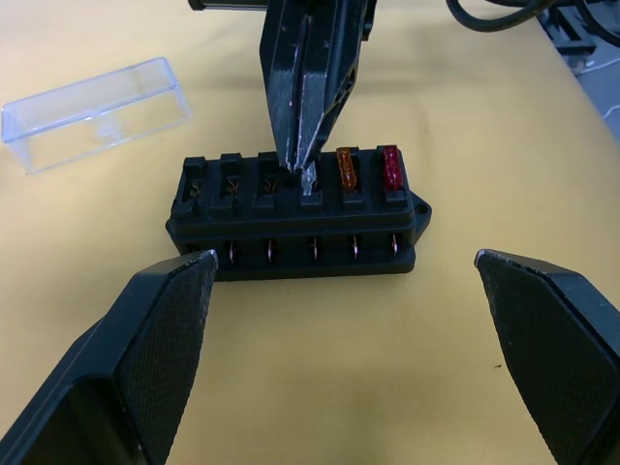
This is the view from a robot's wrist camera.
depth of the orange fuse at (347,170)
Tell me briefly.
About 13.0 cm from the camera.
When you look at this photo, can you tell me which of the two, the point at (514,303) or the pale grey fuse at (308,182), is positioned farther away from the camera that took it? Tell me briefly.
Looks like the pale grey fuse at (308,182).
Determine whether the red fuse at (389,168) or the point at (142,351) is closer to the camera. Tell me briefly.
Going with the point at (142,351).
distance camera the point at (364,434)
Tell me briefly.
Roughly 11.1 cm from the viewpoint.
